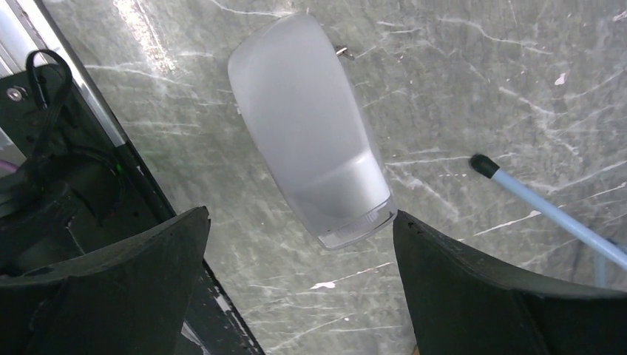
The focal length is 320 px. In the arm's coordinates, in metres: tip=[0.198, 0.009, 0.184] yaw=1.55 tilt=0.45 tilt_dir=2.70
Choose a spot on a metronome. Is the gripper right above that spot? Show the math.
Metronome: pixel (314, 140)
Going straight down, the gripper lands at: (299, 216)
Gap right in the picture ≈ 0.005 m
Gap up in the picture ≈ 0.040 m
Picture right, in the arm's axes = (cos(yaw), sin(yaw)) = (cos(1.55), sin(1.55)) = (0.021, 1.000)
Picture up, in the arm's axes = (-sin(yaw), cos(yaw)) = (-1.000, 0.021)
Move = gap right × picture right + gap up × picture up = 0.005 × (0.021, 1.000) + 0.040 × (-1.000, 0.021) = (-0.040, 0.006) m
Goal = tip + move = (0.198, 0.009) + (-0.040, 0.006) = (0.158, 0.015) m
Length of the move = √((-0.040)² + 0.006²) = 0.040 m
Lined up (within 0.02 m)? 0.040 ≥ 0.02, so no
